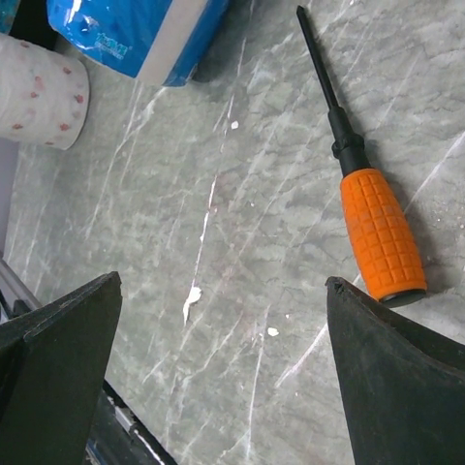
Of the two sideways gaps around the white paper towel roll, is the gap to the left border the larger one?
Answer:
no
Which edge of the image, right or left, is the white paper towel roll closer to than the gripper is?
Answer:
left
